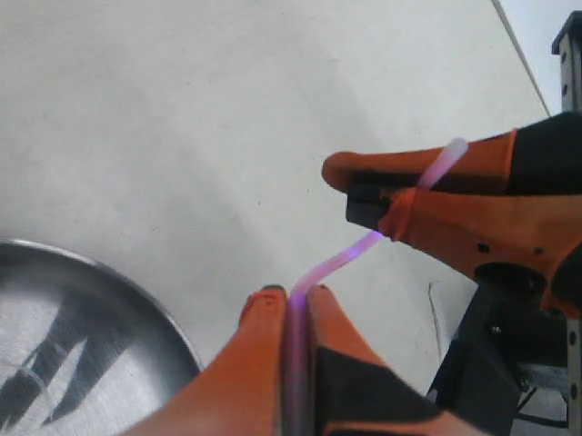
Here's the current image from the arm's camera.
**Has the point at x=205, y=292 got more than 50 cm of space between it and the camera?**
No.

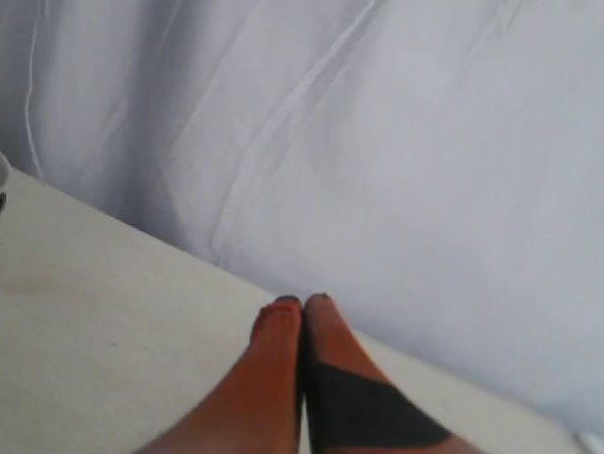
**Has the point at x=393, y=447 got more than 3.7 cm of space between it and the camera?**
Yes.

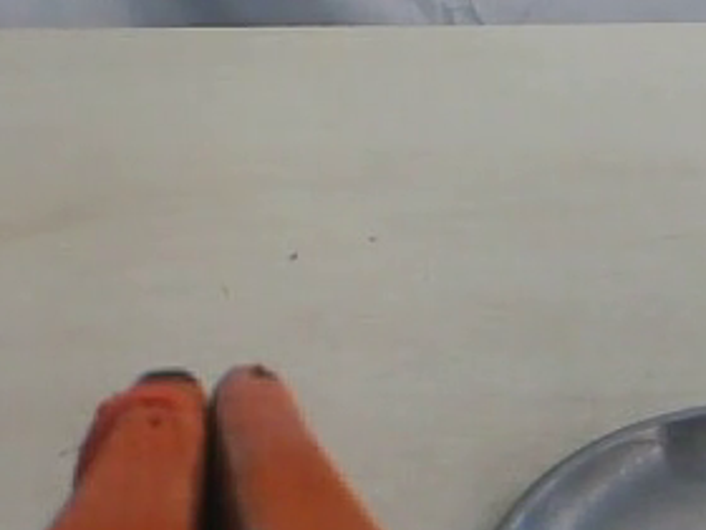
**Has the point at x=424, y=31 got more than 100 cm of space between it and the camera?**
No.

